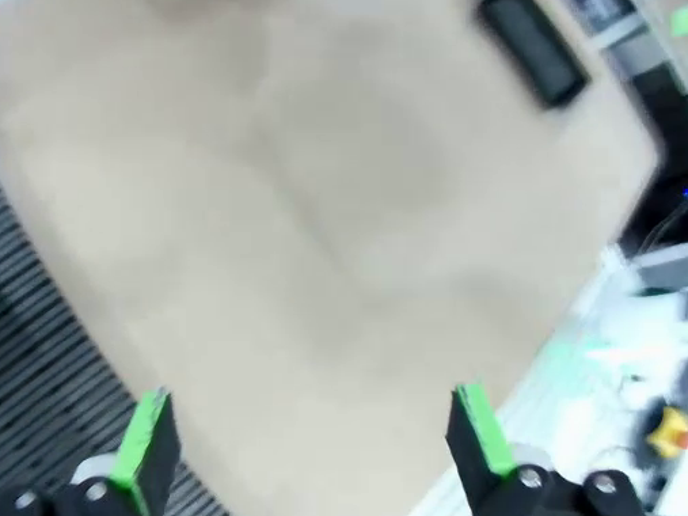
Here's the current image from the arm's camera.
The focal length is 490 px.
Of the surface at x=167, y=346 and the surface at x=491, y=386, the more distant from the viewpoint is the surface at x=491, y=386.
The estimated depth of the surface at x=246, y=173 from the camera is 40.2 cm.
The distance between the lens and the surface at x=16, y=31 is 33.0 cm.
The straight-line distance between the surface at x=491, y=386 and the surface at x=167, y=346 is 31.8 cm.
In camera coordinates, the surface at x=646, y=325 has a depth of 72.7 cm.
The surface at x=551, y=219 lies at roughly 57.7 cm from the camera.
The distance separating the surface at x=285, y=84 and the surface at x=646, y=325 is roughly 69.9 cm.
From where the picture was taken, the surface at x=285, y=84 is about 44.0 cm away.
